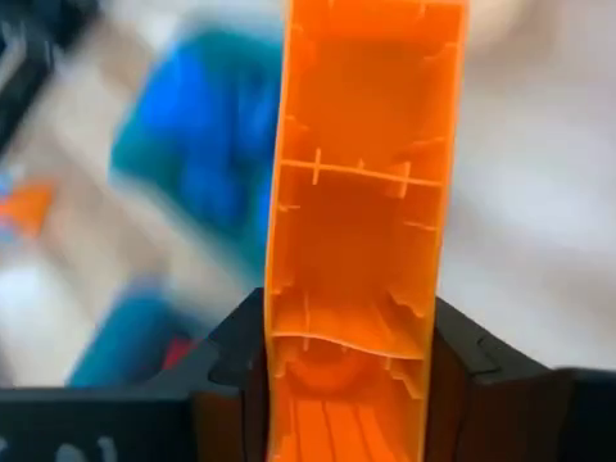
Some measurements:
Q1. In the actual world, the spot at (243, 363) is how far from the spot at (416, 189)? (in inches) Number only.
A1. 1.9

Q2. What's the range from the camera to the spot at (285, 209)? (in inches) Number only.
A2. 3.4

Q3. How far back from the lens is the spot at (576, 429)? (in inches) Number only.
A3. 1.7

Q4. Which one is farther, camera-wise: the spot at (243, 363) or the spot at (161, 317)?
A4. spot at (161, 317)

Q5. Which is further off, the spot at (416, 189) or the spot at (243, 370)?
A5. spot at (416, 189)

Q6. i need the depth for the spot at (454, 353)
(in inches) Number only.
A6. 2.7

